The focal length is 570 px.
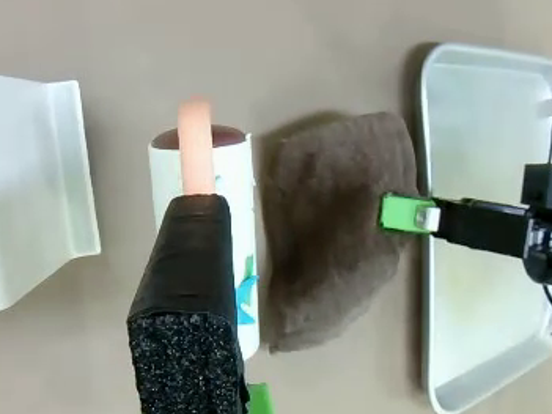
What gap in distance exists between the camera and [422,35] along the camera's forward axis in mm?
523

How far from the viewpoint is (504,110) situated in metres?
0.612

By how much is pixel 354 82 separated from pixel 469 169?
182 mm

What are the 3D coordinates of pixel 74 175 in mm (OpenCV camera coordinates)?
(-118, -21, 322)

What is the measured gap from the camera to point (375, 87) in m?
0.488

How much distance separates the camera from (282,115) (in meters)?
0.431

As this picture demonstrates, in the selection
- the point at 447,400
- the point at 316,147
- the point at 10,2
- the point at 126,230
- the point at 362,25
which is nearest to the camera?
the point at 10,2

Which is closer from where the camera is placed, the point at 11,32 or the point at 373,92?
the point at 11,32

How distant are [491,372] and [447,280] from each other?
0.144 m

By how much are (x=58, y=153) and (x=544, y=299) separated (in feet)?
2.122

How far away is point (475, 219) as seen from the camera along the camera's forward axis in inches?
14.97

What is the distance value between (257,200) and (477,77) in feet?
1.008

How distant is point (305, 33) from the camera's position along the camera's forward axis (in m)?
0.441

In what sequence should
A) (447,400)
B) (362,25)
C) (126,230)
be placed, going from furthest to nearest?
(447,400) → (362,25) → (126,230)

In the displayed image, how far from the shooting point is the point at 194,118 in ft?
0.560

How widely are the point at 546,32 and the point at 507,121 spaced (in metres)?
0.173

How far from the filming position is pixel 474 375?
1.973 ft

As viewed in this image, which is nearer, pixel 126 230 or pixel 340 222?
pixel 126 230

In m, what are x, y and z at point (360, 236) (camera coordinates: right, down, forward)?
(0.065, 0.022, 0.429)

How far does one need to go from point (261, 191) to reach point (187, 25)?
0.434 feet

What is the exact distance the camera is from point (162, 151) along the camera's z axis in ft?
0.703

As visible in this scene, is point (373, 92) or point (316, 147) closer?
point (316, 147)

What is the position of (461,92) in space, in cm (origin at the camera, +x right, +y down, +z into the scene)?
(19.2, -12.1, 56.1)
